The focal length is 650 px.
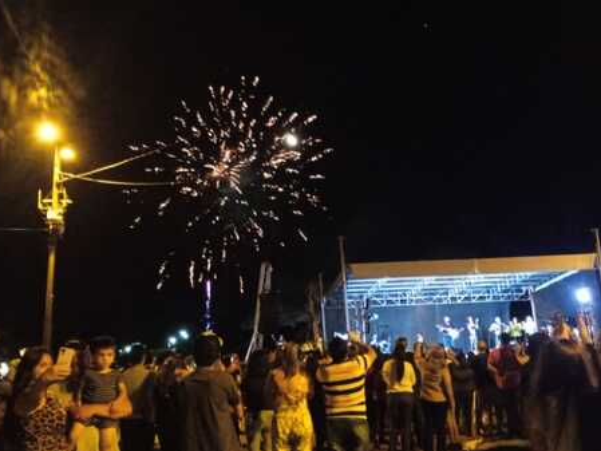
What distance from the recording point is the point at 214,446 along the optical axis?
16.5 feet

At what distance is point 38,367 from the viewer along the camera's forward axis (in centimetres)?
469

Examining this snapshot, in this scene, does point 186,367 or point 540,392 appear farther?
point 186,367

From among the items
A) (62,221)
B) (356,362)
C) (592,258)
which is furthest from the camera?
(592,258)

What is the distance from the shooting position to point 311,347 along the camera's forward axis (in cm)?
1225

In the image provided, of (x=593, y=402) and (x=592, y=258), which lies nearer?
(x=593, y=402)

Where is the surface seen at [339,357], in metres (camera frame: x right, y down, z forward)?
(0.44, 1.48, 7.23)

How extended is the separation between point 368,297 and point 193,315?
162 ft

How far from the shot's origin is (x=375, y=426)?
12317 millimetres

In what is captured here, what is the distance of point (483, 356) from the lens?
41.9 ft

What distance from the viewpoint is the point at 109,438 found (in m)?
6.43

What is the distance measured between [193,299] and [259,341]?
50.5 m

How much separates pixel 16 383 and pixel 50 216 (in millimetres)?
9447

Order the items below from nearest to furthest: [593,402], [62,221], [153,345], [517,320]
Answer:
[593,402] < [62,221] < [517,320] < [153,345]

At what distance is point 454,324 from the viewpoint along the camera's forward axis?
99.6 ft

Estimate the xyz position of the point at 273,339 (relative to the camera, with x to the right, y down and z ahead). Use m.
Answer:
(-0.66, 2.81, 15.96)

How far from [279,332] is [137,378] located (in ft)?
28.3

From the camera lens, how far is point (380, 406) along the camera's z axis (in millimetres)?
11575

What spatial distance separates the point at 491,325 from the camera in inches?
1173

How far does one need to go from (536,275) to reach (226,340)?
4267 centimetres

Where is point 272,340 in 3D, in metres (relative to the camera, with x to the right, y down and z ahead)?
(-0.67, 2.76, 15.52)

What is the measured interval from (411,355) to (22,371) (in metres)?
7.13

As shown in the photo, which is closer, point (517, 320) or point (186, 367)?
point (186, 367)
